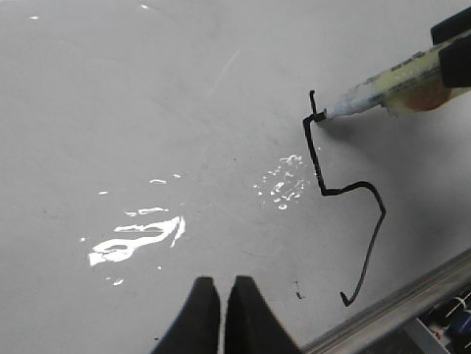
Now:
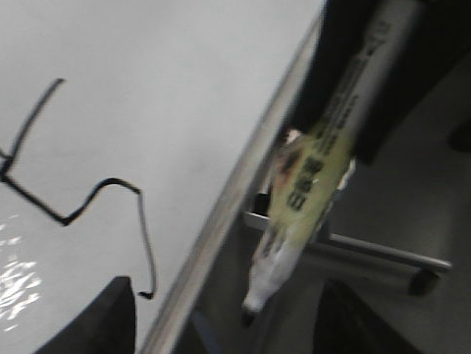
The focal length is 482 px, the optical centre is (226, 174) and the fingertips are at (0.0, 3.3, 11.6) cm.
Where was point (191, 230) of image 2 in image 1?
[403, 277]
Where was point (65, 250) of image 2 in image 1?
[313, 212]
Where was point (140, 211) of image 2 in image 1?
[376, 228]
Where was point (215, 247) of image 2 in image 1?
[414, 308]
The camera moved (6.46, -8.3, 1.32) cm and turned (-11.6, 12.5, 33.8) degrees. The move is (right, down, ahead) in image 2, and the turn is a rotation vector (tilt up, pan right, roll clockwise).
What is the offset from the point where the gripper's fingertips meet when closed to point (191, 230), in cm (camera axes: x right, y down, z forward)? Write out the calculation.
Match in image 1: (403, 277)
Lens distortion: small
Corrected for the turn = (403, 277) rotated by (11.6, -12.5, -33.8) degrees = (294, 101)
Parallax in y = 101 - 230 = -129 px
Pixels from centre = 101 - 174 = -73 px
Depth = (focal length · move down - pixels from centre · move ahead) / parallax = (482 · (-8.3) - (-73) · 1.32) / (-129) = (-4000.6 - (-96.36)) / (-129) = -3904.24 / (-129) = 30.3 cm
Right of the camera = (x - centre x) · depth / focal length = (191 - 226) · 30.3 / 482 = -2.2 cm
Down from the camera = (y - centre y) · depth / focal length = (230 - 174) · 30.3 / 482 = 3.5 cm
Offset = (right, down, depth) - fingertips = (-2.2, 3.5, 30.3) - (0.0, 3.3, 11.6) = (-2.2, 0.2, 18.7) cm
Is that point where the fingertips would close? no
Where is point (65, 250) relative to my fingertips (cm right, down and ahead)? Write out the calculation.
Match in image 1: (313, 212)
Lens distortion: small
Corrected for the turn = (313, 212) rotated by (11.6, -12.5, -33.8) degrees = (191, 95)
Parallax in y = 95 - 250 = -155 px
Pixels from centre = 95 - 174 = -79 px
Depth = (focal length · move down - pixels from centre · move ahead) / parallax = (482 · (-8.3) - (-79) · 1.32) / (-155) = (-4000.6 - (-104.28)) / (-155) = -3896.32 / (-155) = 25.1 cm
Right of the camera = (x - centre x) · depth / focal length = (65 - 226) · 25.1 / 482 = -8.4 cm
Down from the camera = (y - centre y) · depth / focal length = (250 - 174) · 25.1 / 482 = 4.0 cm
Offset = (right, down, depth) - fingertips = (-8.4, 4.0, 25.1) - (0.0, 3.3, 11.6) = (-8.4, 0.7, 13.5) cm
Is that point where the fingertips would close? no
